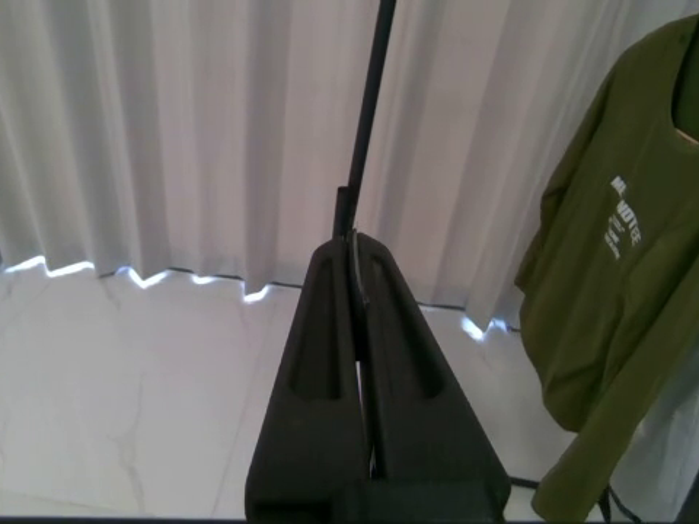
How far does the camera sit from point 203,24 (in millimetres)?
1254

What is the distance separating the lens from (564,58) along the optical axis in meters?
1.296

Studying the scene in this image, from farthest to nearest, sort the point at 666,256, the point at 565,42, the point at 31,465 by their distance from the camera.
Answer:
the point at 565,42 > the point at 31,465 > the point at 666,256

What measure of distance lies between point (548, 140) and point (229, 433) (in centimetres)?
120.5

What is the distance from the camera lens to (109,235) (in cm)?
160.7

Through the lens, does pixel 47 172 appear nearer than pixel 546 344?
No

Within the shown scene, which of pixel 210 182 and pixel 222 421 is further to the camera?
pixel 210 182

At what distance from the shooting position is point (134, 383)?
129.8 centimetres

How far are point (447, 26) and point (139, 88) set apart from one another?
0.887m

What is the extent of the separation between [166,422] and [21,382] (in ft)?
1.468

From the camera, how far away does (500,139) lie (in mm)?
1443

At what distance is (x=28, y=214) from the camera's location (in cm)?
154.6

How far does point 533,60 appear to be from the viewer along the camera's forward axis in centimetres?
131.5

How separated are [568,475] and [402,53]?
3.472 feet

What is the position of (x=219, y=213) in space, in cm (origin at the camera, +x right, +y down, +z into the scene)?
(-44.7, -16.7, 159.9)

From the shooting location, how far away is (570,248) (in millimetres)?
834

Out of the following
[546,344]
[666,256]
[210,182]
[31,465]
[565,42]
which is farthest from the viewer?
[210,182]

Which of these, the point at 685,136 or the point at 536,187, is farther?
the point at 536,187

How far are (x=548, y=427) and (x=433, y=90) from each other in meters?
1.021

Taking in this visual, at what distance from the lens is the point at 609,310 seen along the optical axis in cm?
70.5

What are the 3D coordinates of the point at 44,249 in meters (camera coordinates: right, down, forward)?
(-1.076, -0.043, 1.576)

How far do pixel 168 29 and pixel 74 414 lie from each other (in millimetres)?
1079

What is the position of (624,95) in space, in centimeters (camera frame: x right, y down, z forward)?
(40.4, -24.7, 73.4)
